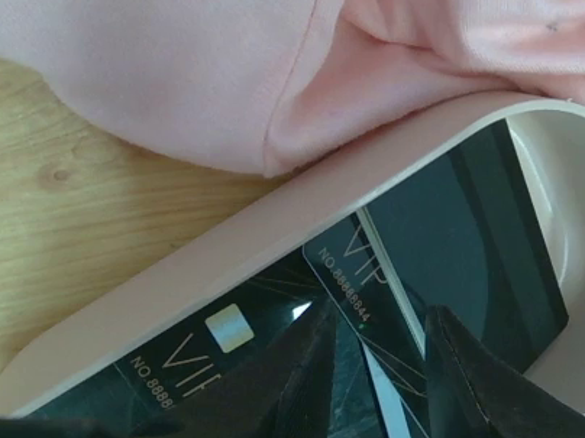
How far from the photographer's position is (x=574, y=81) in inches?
5.98

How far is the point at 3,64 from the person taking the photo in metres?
0.157

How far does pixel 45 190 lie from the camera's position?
0.549ft

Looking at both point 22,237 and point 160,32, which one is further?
point 22,237

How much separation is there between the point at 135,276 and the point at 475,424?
0.378ft

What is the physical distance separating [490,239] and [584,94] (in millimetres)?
47

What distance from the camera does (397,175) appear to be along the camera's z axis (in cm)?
13.6

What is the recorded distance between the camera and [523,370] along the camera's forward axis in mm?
192

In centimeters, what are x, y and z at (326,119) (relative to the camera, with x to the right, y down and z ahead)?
(0.9, -2.4, 15.2)

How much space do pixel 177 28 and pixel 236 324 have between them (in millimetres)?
70

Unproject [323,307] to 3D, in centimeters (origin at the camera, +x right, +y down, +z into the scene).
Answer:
(0.7, 2.0, 13.9)

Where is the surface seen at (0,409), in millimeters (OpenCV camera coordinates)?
(-63, 42, 145)

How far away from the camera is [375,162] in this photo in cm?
14.7

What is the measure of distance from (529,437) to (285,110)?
10.2cm

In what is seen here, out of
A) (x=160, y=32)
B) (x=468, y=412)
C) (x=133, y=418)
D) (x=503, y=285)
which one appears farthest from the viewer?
(x=503, y=285)

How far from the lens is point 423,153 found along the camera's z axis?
13.8 cm

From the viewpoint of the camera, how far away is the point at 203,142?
0.497 feet

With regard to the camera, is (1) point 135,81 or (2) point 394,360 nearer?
(1) point 135,81

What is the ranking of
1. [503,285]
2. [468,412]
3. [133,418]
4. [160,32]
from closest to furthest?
[468,412]
[160,32]
[133,418]
[503,285]

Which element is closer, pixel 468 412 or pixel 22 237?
pixel 468 412

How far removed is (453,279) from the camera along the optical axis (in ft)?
0.565

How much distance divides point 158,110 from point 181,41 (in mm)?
17

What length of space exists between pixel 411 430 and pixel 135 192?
0.103 metres
